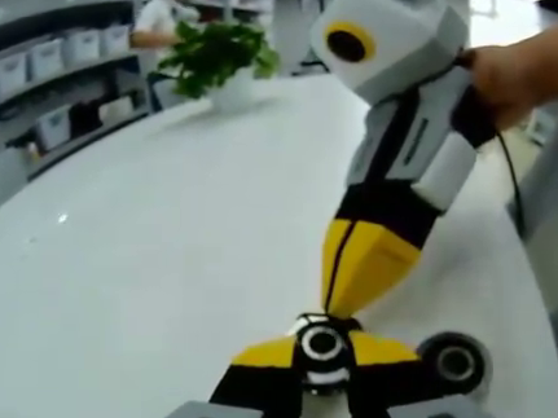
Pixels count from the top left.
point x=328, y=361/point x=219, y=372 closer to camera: point x=328, y=361
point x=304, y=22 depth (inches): 158.3
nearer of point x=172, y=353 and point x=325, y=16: point x=325, y=16
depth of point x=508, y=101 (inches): 4.5
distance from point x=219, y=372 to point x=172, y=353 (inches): 1.4
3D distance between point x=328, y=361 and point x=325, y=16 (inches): 6.7
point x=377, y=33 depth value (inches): 4.1
